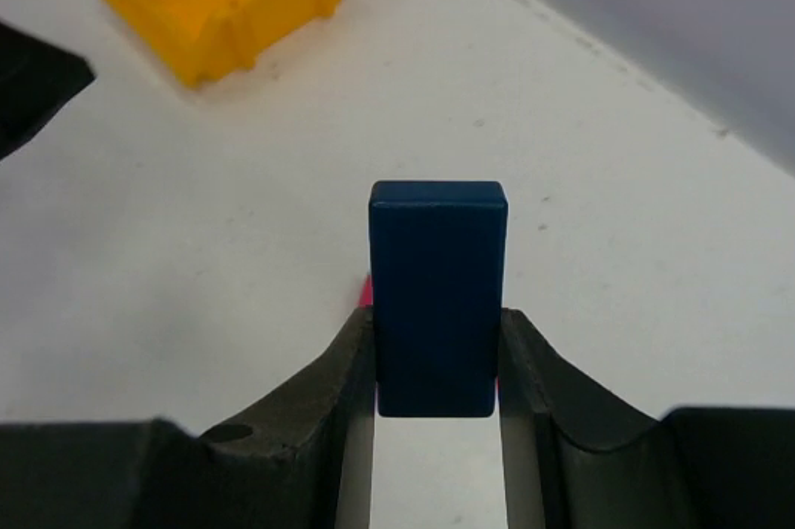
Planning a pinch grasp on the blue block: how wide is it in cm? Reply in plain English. The blue block has a width of 2.8 centimetres.
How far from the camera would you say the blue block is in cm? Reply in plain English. From the lens, the blue block is about 12.4 centimetres away.
